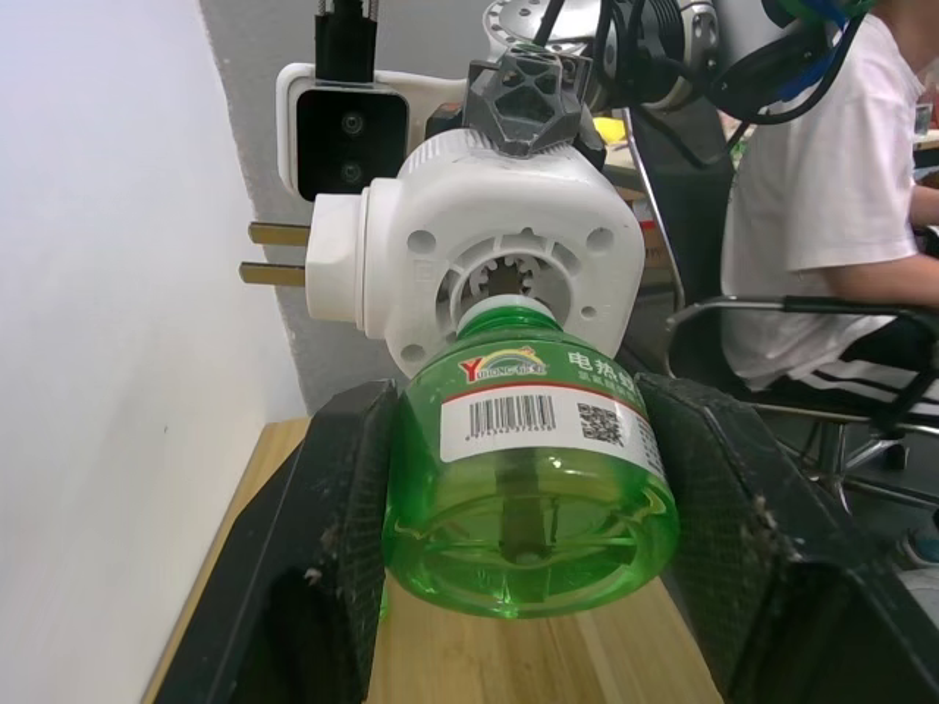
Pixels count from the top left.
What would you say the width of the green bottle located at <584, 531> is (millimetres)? 37
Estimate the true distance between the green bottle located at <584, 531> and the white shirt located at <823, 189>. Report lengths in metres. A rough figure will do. 0.91
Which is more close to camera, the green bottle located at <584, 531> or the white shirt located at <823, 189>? green bottle
